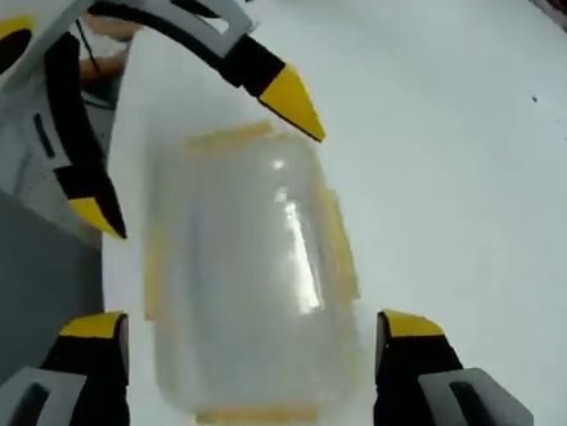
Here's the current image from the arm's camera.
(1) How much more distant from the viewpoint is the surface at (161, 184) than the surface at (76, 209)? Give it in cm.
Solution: The range offset of the surface at (161, 184) beyond the surface at (76, 209) is 12.6 cm.
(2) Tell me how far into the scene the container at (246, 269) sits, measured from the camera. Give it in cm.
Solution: The depth of the container at (246, 269) is 21.3 cm.
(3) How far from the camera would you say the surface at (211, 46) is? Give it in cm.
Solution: Seen from the camera, the surface at (211, 46) lies at a depth of 9.2 cm.
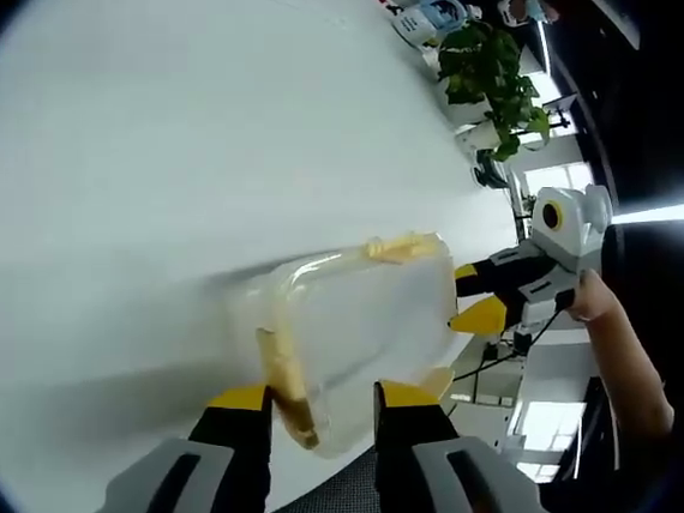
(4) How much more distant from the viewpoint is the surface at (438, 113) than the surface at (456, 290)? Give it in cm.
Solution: The range offset of the surface at (438, 113) beyond the surface at (456, 290) is 23.8 cm.
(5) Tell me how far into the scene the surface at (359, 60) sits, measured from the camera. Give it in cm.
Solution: The depth of the surface at (359, 60) is 28.9 cm.
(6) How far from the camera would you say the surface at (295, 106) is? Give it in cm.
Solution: Seen from the camera, the surface at (295, 106) lies at a depth of 20.1 cm.
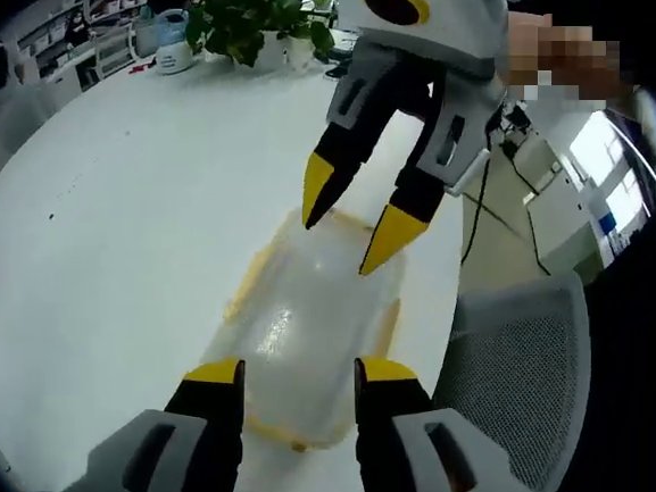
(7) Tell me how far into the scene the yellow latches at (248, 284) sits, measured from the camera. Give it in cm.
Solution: The depth of the yellow latches at (248, 284) is 23.0 cm.
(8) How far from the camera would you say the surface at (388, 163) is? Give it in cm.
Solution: Seen from the camera, the surface at (388, 163) lies at a depth of 38.2 cm.
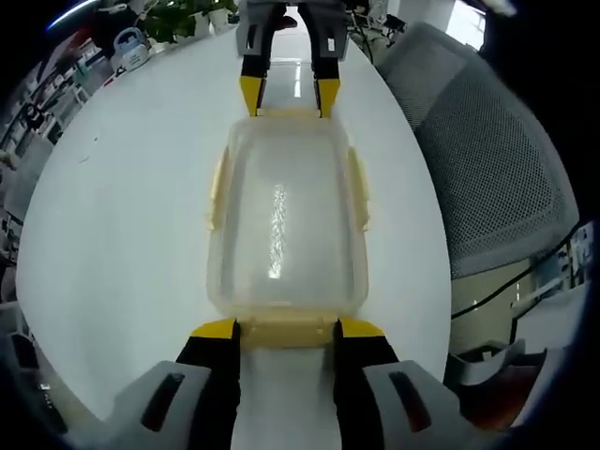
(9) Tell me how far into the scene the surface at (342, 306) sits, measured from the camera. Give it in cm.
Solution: The depth of the surface at (342, 306) is 12.3 cm.
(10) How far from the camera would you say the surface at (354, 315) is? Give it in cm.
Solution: Seen from the camera, the surface at (354, 315) lies at a depth of 13.1 cm.
